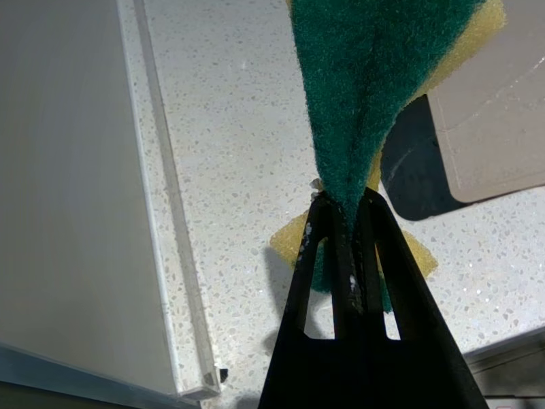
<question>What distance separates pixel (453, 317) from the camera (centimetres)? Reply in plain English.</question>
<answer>Roughly 28.5 cm from the viewpoint.</answer>
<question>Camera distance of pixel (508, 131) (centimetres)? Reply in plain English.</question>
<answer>About 33.1 cm.</answer>
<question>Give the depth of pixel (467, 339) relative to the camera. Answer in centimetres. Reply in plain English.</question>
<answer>Pixel (467, 339) sits about 27.9 cm away.</answer>
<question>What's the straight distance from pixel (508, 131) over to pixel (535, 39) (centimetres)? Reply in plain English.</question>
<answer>I get 7.6 cm.</answer>
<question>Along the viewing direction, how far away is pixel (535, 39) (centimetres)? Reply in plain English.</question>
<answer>It's 33.4 cm away.</answer>
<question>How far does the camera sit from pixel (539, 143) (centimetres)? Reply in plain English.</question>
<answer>Maybe 31.9 cm.</answer>
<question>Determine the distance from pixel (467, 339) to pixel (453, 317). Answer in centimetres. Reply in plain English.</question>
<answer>I'd say 1.7 cm.</answer>
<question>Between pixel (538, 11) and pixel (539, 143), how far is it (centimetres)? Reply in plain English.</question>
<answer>10.8 cm or so.</answer>
